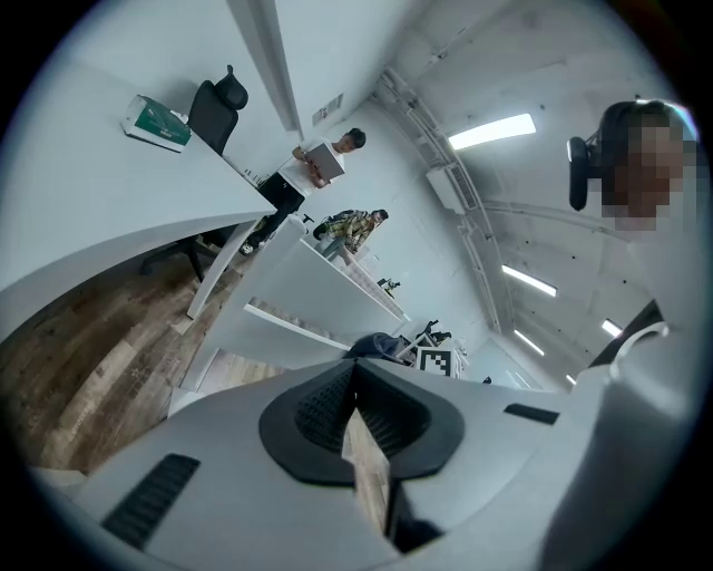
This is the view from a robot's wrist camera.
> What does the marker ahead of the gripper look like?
It is a black-and-white square marker with a blocky pattern.
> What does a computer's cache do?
It keeps often-used data close at hand so it can be reached faster.
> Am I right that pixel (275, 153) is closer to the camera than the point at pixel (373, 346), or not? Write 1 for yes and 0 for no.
0
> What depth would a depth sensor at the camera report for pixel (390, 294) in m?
About 2.17 m.
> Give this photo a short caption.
A tilted fisheye view from a gripper shows people in a bright white office.
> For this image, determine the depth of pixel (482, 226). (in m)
2.90 m.
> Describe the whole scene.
A wide fisheye camera looks past a dark gripper into a white office with desks and a wood-look floor. Two people are in the background, one holding a grey object, and another person with a blurred face is on the right. Bright light panels hang from the ceiling.
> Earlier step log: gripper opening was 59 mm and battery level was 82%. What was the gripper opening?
59 mm
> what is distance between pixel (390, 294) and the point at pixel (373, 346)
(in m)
1.90 m or so.
